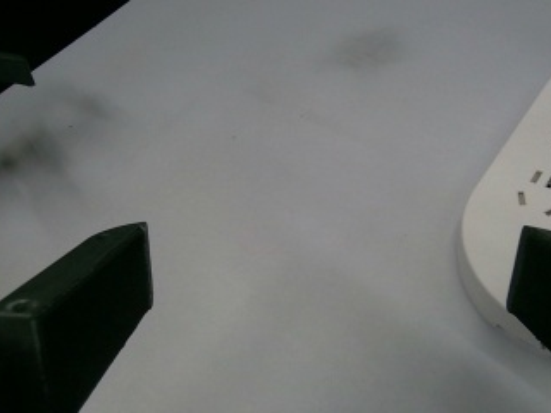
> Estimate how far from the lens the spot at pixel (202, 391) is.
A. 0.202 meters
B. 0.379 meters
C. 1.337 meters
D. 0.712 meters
A
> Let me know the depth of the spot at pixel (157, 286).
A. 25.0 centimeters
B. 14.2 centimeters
A
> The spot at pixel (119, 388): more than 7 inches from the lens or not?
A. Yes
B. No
A
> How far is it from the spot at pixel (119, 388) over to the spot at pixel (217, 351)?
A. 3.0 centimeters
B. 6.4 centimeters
B
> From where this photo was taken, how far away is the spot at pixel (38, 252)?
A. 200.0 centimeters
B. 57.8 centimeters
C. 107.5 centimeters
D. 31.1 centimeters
D
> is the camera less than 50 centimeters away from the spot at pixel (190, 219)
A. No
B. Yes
B
